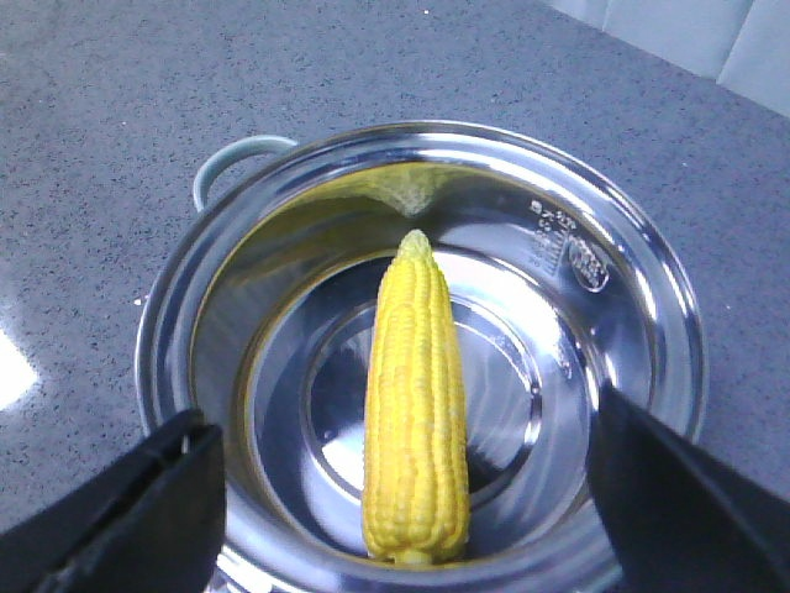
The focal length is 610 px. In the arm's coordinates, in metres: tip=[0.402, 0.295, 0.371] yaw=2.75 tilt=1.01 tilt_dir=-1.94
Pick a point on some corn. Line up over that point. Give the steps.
Corn: at (415, 494)
Going straight down, the gripper lands at: (422, 585)
Gap right in the picture ~ -0.002 m
Gap up in the picture ~ 0.039 m
Picture right, in the arm's axes = (cos(yaw), sin(yaw)) = (cos(2.75), sin(2.75)) = (-0.924, 0.382)
Picture up, in the arm's axes = (-sin(yaw), cos(yaw)) = (-0.382, -0.924)
Move = gap right * picture right + gap up * picture up = -0.002 * (-0.924, 0.382) + 0.039 * (-0.382, -0.924) = (-0.013, -0.037) m
Goal = tip + move = (0.402, 0.295) + (-0.013, -0.037) = (0.389, 0.258) m
Length of the move = sqrt((-0.013)**2 + (-0.037)**2) = 0.039 m
Lined up to begin with (within 0.02 m)? 0.039 >= 0.02, so no
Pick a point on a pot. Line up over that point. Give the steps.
Pot: at (574, 302)
Going straight down, the gripper lands at: (422, 585)
Gap right in the picture ~ 0.086 m
Gap up in the picture ~ 0.144 m
Picture right, in the arm's axes = (cos(yaw), sin(yaw)) = (cos(2.75), sin(2.75)) = (-0.924, 0.382)
Picture up, in the arm's axes = (-sin(yaw), cos(yaw)) = (-0.382, -0.924)
Move = gap right * picture right + gap up * picture up = 0.086 * (-0.924, 0.382) + 0.144 * (-0.382, -0.924) = (-0.134, -0.100) m
Goal = tip + move = (0.402, 0.295) + (-0.134, -0.100) = (0.268, 0.195) m
Length of the move = sqrt((-0.134)**2 + (-0.100)**2) = 0.167 m
Lined up to begin with (within 0.02 m)? 0.167 >= 0.02, so no
